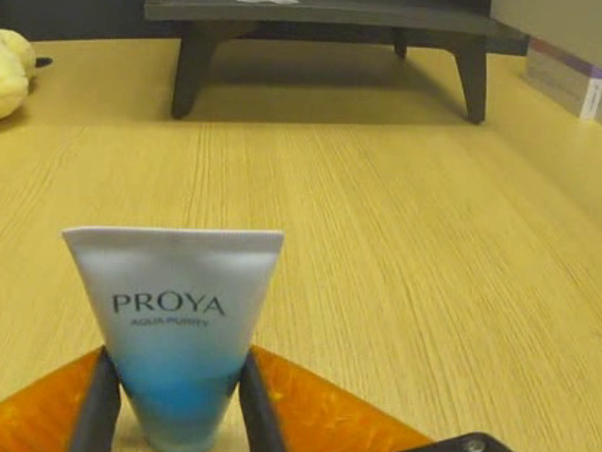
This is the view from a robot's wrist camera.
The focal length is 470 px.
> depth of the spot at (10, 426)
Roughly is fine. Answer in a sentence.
The photo places the spot at (10, 426) at a depth of 91 mm.
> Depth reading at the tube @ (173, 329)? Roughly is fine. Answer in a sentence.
The tube @ (173, 329) is at a depth of 115 mm.
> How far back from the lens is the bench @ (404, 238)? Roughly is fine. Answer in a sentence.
The distance from the camera to the bench @ (404, 238) is 313 mm.
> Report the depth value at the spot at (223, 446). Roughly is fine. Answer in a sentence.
The camera sees the spot at (223, 446) at a depth of 181 mm.
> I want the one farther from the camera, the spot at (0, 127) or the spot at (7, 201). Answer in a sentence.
Of the spot at (0, 127) and the spot at (7, 201), the more distant from the viewpoint is the spot at (0, 127).
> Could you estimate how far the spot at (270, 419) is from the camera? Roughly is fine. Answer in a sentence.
The spot at (270, 419) is at a depth of 111 mm.
